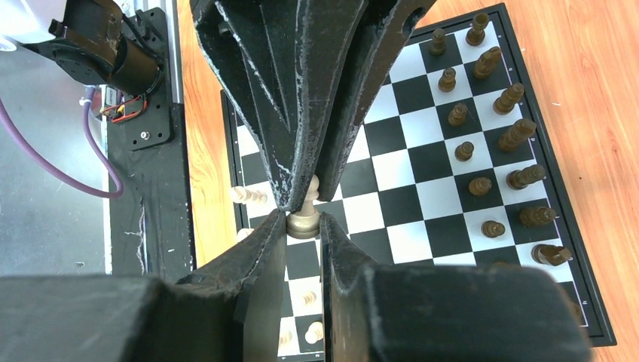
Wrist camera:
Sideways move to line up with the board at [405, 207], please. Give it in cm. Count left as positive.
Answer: -9.1
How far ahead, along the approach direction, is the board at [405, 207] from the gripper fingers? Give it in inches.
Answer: 3.8
